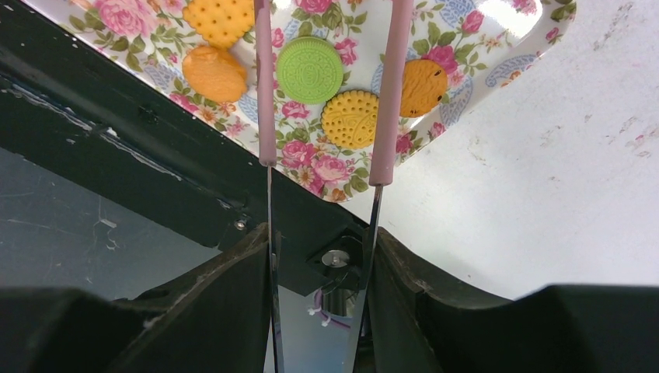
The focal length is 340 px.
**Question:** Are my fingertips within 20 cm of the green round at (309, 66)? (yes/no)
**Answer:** Yes.

